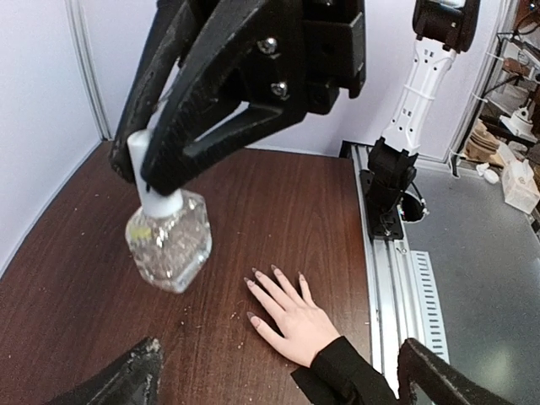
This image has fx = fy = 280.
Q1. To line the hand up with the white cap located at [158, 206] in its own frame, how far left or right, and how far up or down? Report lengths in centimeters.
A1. Left by 4.4 cm, then up by 4.8 cm.

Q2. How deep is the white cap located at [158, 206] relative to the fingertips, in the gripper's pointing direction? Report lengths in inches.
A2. 1.0 in.

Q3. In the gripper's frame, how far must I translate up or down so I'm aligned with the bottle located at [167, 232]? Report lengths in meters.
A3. Up by 0.038 m.

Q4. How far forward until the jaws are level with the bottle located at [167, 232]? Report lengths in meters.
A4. 0.025 m.

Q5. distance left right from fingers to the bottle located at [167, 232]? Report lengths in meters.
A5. Left by 0.042 m.

